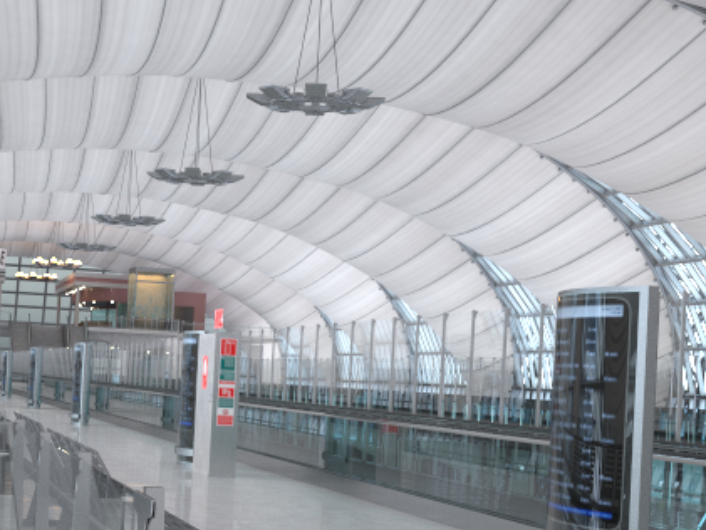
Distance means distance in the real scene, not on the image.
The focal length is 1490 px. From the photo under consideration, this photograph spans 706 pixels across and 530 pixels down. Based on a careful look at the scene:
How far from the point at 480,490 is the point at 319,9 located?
3567 cm

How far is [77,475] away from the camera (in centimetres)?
329

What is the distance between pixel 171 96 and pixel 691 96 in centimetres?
2313

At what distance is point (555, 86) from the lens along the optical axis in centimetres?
5139

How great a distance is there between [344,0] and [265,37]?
10.4ft

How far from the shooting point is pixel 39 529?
409cm

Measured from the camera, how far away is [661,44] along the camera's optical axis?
161ft

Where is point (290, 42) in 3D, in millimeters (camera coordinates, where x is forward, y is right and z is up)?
(49394, -2077, 7265)

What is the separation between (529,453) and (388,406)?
8.37 meters

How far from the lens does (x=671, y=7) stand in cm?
4791

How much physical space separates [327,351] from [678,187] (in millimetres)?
33719

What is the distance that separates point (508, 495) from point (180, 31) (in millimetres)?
37126

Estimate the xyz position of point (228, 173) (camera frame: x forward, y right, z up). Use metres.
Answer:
(59.53, -4.96, 3.65)

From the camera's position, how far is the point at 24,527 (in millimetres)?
4575

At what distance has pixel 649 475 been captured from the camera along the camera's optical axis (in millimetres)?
8401

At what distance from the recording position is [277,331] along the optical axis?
27.1m

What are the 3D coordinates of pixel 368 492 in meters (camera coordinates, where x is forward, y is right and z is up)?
(16.16, 0.16, -2.46)

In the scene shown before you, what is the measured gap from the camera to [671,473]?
1031cm
